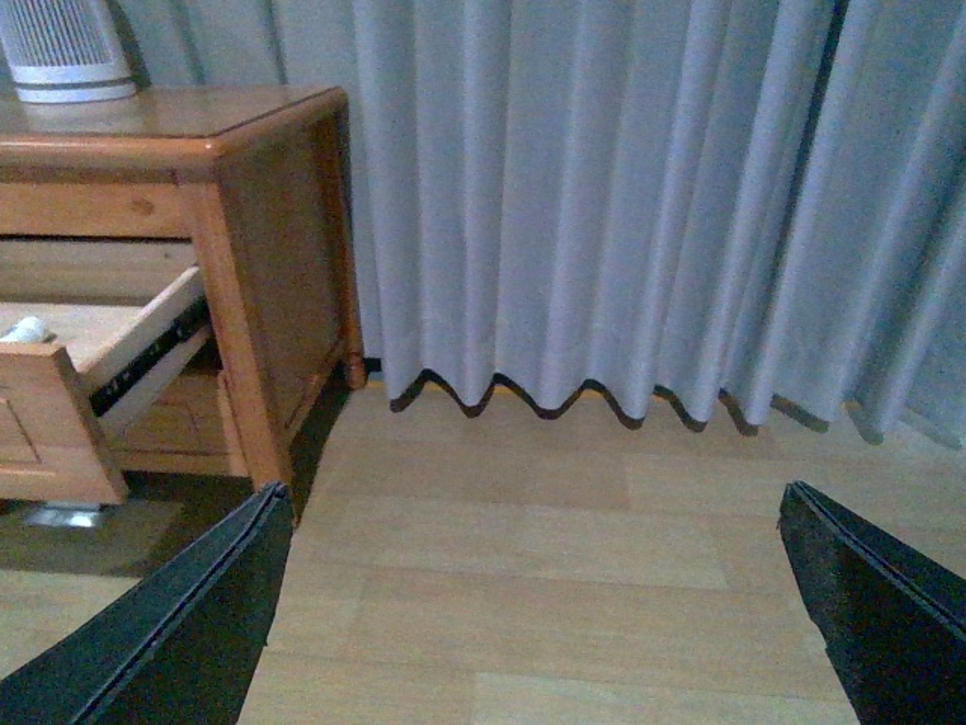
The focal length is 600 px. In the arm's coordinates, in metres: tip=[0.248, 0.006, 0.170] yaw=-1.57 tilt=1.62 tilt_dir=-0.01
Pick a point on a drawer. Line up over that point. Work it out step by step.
Drawer: pixel (76, 388)
Spot straight below the gripper: below the picture
Gap right in the picture ≈ -0.291 m
Gap up in the picture ≈ 0.279 m
Picture right, in the arm's axes = (cos(yaw), sin(yaw)) = (cos(-1.57), sin(-1.57)) = (0.001, -1.000)
Picture up, in the arm's axes = (-sin(yaw), cos(yaw)) = (1.000, 0.001)
Move = gap right * picture right + gap up * picture up = -0.291 * (0.001, -1.000) + 0.279 * (1.000, 0.001) = (0.279, 0.291) m
New position = tip + move = (0.248, 0.006) + (0.279, 0.291) = (0.527, 0.297) m
Length of the move = sqrt(0.279^2 + 0.291^2) = 0.403 m
Already lined up (within 0.02 m)? 0.403 >= 0.02, so no
